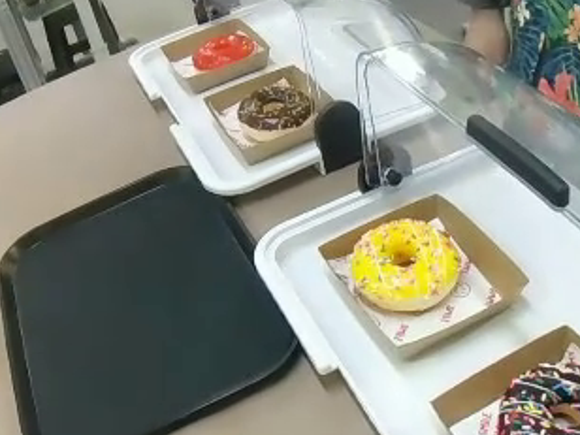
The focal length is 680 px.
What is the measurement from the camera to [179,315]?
62.3 centimetres

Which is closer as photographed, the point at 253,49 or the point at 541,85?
the point at 541,85

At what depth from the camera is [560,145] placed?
412 millimetres

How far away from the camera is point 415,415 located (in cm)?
48.5

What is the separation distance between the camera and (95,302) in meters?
0.661

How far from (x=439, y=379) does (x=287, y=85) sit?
1.621 ft

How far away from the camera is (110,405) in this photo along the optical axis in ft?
1.831

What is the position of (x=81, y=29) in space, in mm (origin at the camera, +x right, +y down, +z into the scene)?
(-872, -804, 2712)

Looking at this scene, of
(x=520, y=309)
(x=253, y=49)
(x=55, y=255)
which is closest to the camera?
(x=520, y=309)

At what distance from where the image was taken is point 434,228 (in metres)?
0.591

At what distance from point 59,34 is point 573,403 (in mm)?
2733

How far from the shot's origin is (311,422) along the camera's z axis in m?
0.505

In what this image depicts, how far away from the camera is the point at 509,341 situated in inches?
20.38

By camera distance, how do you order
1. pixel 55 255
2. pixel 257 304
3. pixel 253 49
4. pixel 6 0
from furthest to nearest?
pixel 6 0 → pixel 253 49 → pixel 55 255 → pixel 257 304

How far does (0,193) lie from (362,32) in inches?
20.79

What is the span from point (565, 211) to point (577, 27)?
37.8cm

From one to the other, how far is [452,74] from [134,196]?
0.419 metres

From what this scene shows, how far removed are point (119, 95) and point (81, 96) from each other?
0.073 m

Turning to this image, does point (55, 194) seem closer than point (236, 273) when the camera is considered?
No

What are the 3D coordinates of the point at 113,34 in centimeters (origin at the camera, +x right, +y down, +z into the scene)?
(-75.0, -79.0, 278.5)

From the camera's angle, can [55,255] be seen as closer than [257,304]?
No

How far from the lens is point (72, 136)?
92.5 cm

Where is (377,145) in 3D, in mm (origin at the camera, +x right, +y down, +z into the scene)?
(81, -68, 632)
